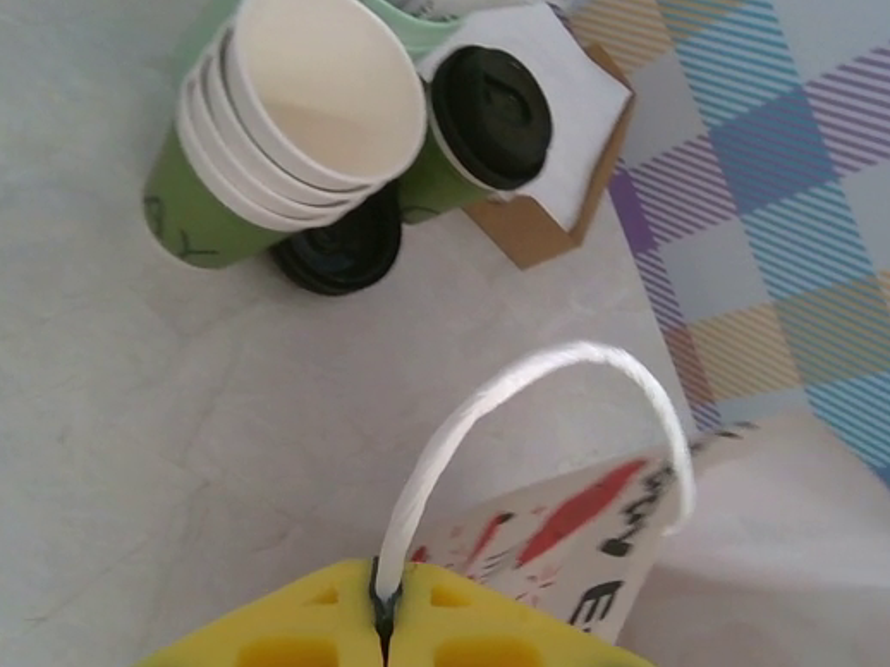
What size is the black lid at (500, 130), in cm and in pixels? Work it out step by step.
True span ~ 8.3 cm
Endpoints: (460, 51), (526, 181)
Span in the image = sqrt((526 - 460)**2 + (181 - 51)**2) = 146 px
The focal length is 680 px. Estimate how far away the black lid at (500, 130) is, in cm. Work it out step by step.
Depth = focal length * true span / span in the image = 680 * 8.3 / 146 = 38.7 cm
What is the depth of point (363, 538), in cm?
40.7
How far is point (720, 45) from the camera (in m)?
0.620
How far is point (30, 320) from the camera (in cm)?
32.5
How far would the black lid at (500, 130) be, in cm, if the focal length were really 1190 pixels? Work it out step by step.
Depth = focal length * true span / span in the image = 1190 * 8.3 / 146 = 67.7 cm
